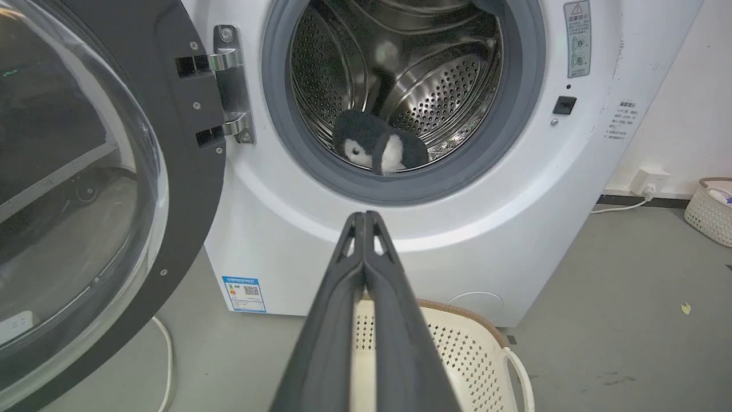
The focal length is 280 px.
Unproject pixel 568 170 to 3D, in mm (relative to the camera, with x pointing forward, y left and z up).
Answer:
(372, -279, 38)

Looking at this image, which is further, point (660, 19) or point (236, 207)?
point (236, 207)

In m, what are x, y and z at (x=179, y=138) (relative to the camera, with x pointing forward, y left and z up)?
(0.289, 0.191, 0.063)

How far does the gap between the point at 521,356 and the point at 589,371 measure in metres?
0.135

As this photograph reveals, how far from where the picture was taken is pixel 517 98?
13.56 inches

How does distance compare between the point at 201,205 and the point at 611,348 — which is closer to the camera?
the point at 201,205

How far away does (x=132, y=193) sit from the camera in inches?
10.42

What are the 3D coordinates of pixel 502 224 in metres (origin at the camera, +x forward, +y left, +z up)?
(0.426, -0.215, -0.039)

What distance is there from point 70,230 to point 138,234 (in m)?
0.070

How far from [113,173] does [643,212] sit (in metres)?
1.484

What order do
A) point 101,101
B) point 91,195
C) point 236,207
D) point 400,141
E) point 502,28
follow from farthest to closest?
point 400,141, point 236,207, point 502,28, point 91,195, point 101,101

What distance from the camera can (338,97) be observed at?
0.493 meters

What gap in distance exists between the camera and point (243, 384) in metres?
0.503

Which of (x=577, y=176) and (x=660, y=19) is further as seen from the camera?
(x=577, y=176)

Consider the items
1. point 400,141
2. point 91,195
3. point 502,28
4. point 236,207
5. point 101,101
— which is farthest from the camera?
point 400,141

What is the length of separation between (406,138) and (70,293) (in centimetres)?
50.0

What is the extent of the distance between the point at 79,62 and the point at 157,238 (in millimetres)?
139

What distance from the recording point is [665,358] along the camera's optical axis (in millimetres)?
555

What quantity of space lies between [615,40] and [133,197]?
53.1cm

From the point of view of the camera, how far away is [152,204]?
9.34 inches

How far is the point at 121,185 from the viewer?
0.855 ft

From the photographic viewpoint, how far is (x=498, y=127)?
0.378 m

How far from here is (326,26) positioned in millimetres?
402
